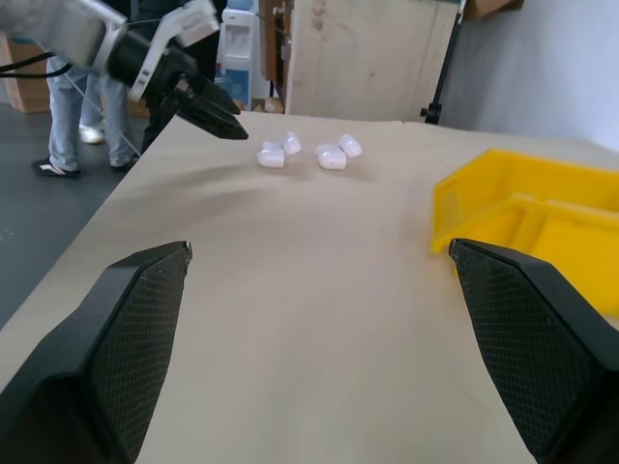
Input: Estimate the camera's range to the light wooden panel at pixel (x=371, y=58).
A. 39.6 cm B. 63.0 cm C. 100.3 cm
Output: C. 100.3 cm
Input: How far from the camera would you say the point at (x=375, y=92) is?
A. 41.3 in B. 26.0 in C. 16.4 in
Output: A. 41.3 in
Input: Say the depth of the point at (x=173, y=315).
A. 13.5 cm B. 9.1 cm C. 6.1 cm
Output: B. 9.1 cm
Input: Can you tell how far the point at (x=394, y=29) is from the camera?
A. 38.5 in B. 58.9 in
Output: A. 38.5 in
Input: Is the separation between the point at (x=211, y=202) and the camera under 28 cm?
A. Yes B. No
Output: B. No
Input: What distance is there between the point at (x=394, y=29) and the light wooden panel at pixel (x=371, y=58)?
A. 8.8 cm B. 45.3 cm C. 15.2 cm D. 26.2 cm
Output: A. 8.8 cm
